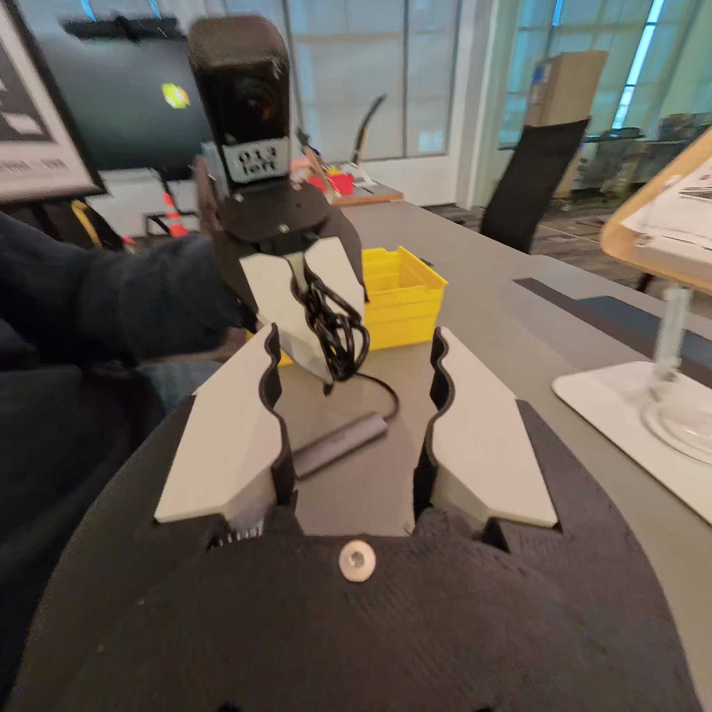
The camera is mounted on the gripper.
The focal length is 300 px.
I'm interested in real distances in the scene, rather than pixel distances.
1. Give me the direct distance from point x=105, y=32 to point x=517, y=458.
4187 millimeters.
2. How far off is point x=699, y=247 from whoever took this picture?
245 millimeters.
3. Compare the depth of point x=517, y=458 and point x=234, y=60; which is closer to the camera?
Point x=517, y=458.
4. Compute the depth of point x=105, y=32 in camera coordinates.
2473 millimeters.
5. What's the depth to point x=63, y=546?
216 millimeters.
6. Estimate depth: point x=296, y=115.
4090 millimeters.
